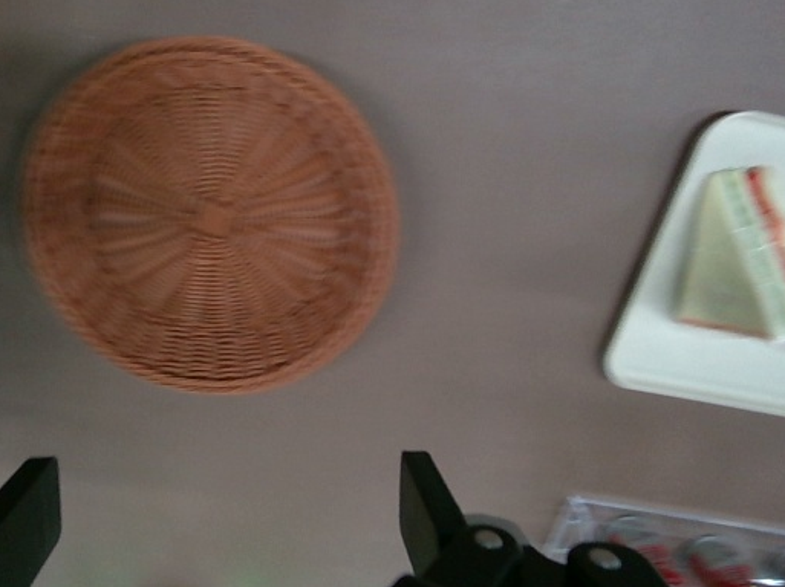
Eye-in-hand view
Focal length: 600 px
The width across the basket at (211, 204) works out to 28.7 cm.
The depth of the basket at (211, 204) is 49.8 cm.
